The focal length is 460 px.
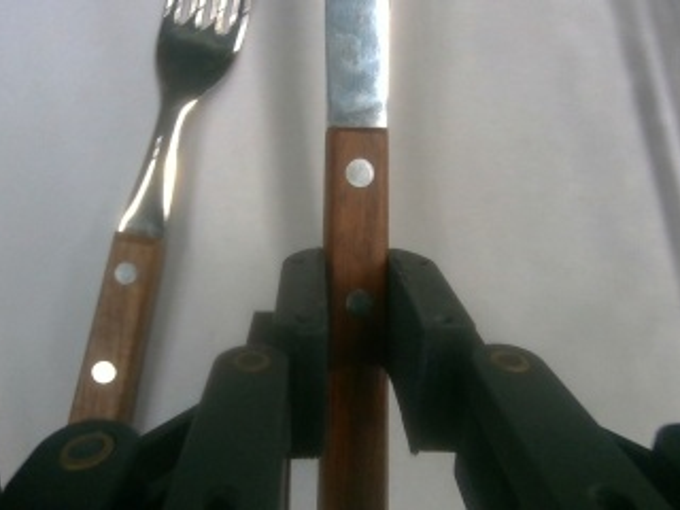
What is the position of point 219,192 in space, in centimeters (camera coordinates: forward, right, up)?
(13.5, -3.6, 1.9)

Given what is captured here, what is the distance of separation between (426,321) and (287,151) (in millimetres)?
84

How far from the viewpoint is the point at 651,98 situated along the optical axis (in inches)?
6.05

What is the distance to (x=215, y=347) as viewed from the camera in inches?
5.27

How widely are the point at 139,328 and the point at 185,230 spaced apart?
0.032 metres

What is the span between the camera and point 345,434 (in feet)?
0.291

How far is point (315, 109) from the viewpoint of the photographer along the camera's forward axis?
0.459 feet

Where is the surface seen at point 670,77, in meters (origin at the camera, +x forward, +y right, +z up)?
(0.155, 0.106, 0.057)

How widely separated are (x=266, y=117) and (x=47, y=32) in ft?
0.227

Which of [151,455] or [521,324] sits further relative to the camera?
[521,324]

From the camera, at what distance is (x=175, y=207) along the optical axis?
0.439 ft

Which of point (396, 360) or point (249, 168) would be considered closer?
point (396, 360)

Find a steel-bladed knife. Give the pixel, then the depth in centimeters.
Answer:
[355, 202], 8.5 centimeters

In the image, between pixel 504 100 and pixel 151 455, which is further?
pixel 504 100

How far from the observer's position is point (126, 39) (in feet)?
0.438

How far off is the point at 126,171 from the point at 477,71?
11.2 cm

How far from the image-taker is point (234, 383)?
0.062 metres

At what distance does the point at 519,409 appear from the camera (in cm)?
5.9
